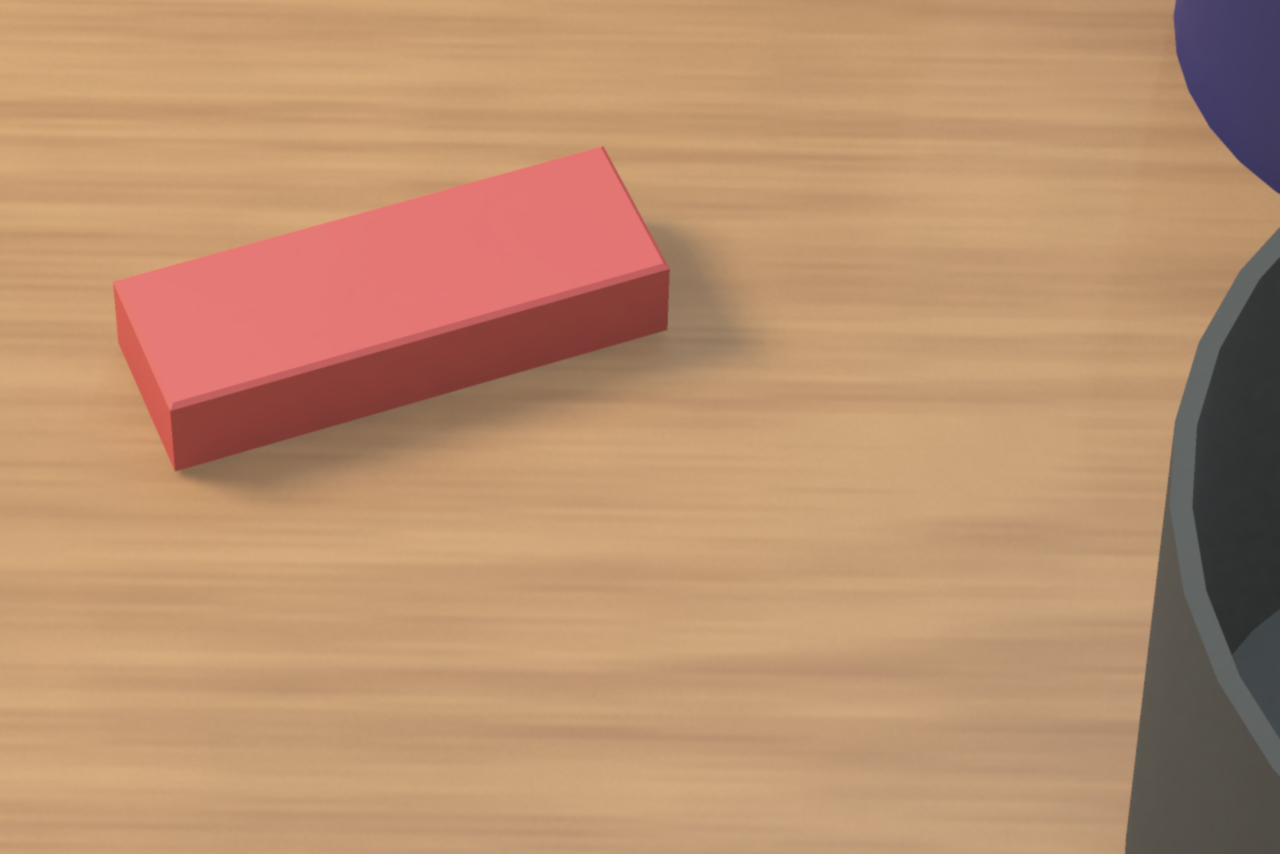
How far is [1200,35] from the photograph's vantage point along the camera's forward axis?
82.7cm

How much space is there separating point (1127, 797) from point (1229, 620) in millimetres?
31

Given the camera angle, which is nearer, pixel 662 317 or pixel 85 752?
pixel 85 752

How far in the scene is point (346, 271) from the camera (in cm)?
78.6

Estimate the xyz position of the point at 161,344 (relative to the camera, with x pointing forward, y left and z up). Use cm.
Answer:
(77.6, 7.5, 1.3)

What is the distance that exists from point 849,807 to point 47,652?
12.5 centimetres

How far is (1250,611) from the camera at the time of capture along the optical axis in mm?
753

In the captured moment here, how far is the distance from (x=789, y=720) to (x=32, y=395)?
5.31 inches

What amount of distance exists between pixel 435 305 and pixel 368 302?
0.035 feet

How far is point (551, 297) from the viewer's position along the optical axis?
2.573ft

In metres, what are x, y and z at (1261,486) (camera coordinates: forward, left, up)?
(0.729, -0.091, -0.009)

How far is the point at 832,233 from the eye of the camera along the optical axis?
0.816 meters

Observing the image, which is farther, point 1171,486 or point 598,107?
point 598,107

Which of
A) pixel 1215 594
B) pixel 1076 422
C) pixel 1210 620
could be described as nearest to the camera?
pixel 1210 620

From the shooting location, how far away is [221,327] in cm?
77.8

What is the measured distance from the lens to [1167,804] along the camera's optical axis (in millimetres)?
677

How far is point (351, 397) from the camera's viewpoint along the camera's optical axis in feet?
2.567
